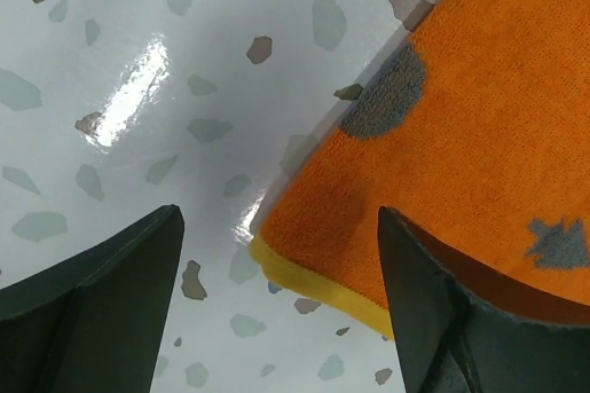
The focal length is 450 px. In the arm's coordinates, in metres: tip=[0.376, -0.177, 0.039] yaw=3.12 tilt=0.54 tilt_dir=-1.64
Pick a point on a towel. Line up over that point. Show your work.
Towel: at (508, 130)
Spot straight below the gripper: (279, 184)
Gap right in the image ≈ 0.084 m
Gap up in the image ≈ 0.023 m
Image right, in the arm's axes = (cos(yaw), sin(yaw)) = (cos(3.12), sin(3.12)) = (-1.000, 0.022)
Image up, in the arm's axes = (-sin(yaw), cos(yaw)) = (-0.022, -1.000)
Move = gap right × image right + gap up × image up = 0.084 × (-1.000, 0.022) + 0.023 × (-0.022, -1.000) = (-0.085, -0.021) m
Target = tip + move = (0.376, -0.177) + (-0.085, -0.021) = (0.291, -0.198) m
Distance to move = √((-0.085)² + (-0.021)²) = 0.088 m
Lined up before the move (within 0.02 m)? 0.088 ≥ 0.02, so no
